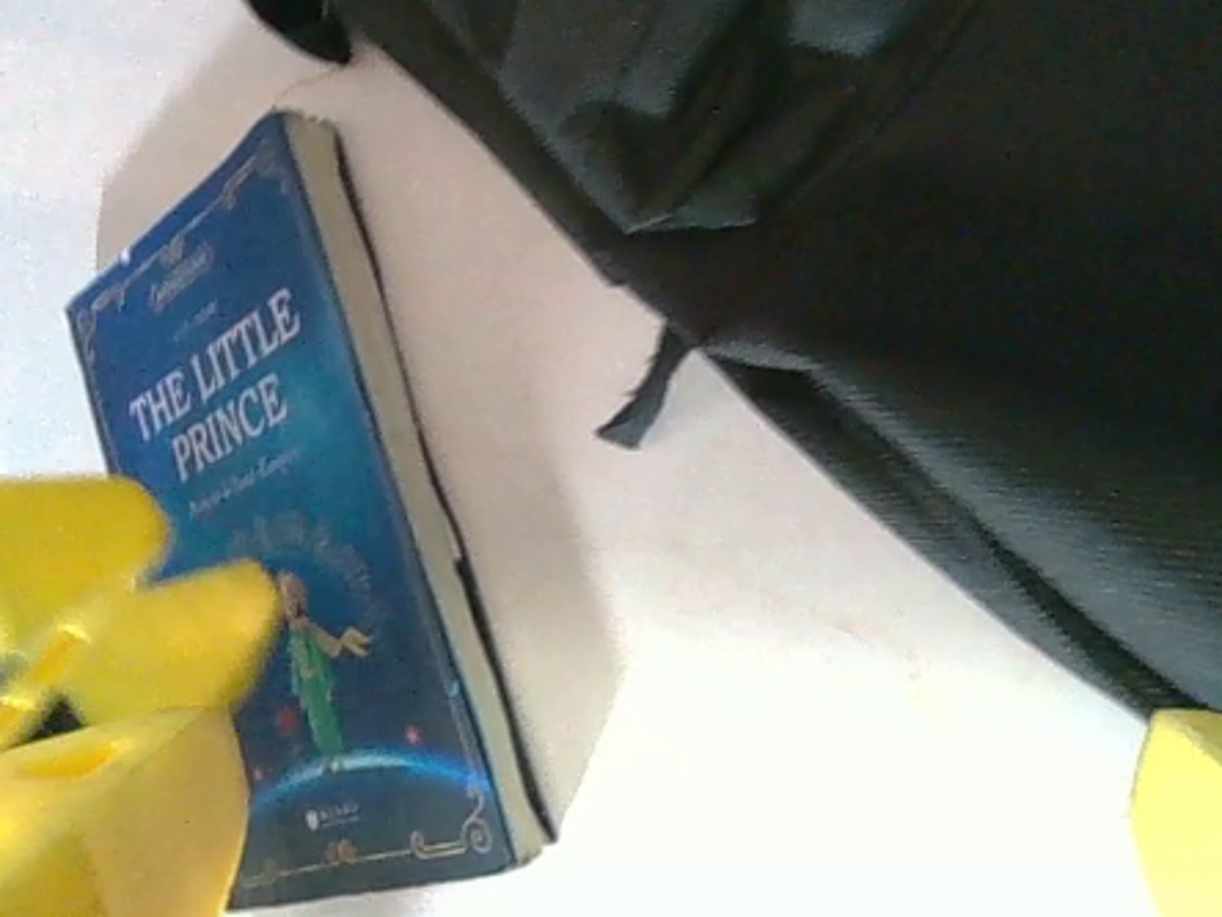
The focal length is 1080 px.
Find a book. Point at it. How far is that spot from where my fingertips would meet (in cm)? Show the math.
Where the fingertips would meet: at (689, 768), depth ≈ 9.4 cm
Book: at (235, 345), depth ≈ 31.8 cm
Forward = object depth - fingertip depth = 31.8 - 9.4 = 22.4 cm
Right of the fingertips ≈ -13.0 cm
Down from the fingertips ≈ -4.3 cm
Straight-line distance = √(forward² + right² + down²) = √(22.4² + (-13.0)² + (-4.3)²) = 26.3 cm
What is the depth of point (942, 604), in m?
0.217
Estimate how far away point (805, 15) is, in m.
0.187
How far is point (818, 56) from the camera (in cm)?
19.0
